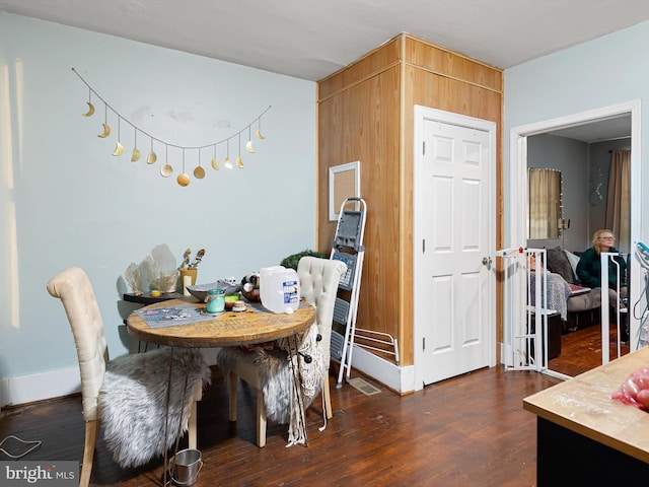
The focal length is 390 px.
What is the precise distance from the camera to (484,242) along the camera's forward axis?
3.29 metres

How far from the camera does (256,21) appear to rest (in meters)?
2.62

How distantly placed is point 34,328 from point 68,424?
29.4 inches

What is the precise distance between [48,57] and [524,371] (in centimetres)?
425

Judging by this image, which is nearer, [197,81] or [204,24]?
[204,24]

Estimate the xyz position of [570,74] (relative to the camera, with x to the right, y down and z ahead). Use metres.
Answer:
(1.82, -1.25, 2.91)

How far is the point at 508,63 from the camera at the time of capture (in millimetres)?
3238

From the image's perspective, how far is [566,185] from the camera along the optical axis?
620 cm

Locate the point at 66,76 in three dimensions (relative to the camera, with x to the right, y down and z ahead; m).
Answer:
(-1.79, -1.16, 2.73)

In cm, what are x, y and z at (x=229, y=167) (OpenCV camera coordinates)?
(-80, -64, 333)

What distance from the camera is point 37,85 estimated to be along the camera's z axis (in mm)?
2645

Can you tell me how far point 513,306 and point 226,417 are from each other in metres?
2.42

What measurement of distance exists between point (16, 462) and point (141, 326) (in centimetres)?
102

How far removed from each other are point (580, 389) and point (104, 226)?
298 cm

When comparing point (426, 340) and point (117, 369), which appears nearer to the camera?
point (117, 369)

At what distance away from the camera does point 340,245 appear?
10.6 ft

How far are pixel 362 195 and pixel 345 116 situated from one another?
0.73 meters

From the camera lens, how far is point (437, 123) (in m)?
2.98

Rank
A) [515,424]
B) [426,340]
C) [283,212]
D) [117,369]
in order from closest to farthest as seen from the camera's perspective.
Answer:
[117,369] < [515,424] < [426,340] < [283,212]

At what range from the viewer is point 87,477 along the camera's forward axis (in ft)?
5.72

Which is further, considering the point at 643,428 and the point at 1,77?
the point at 1,77

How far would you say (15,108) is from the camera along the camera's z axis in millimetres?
2596

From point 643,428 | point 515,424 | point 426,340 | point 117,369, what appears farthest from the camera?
point 426,340
